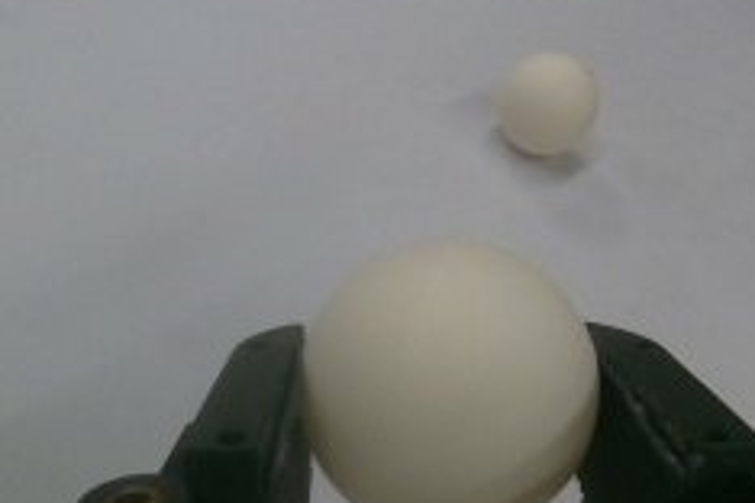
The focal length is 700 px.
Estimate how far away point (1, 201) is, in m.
0.22
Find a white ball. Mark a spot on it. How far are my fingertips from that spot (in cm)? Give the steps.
Where the fingertips would meet: pixel (438, 379), depth ≈ 11.2 cm
White ball: pixel (546, 98), depth ≈ 26.3 cm
Forward = object depth - fingertip depth = 26.3 - 11.2 = 15.1 cm
Right of the fingertips ≈ 5.6 cm
Down from the fingertips ≈ -9.7 cm
Distance = sqrt(forward^2 + right^2 + down^2) = sqrt(15.1^2 + 5.6^2 + (-9.7)^2) = 18.8 cm
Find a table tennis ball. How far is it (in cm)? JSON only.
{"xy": [446, 353], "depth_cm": 6.9}
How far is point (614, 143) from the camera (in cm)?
30.6
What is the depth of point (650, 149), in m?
0.31
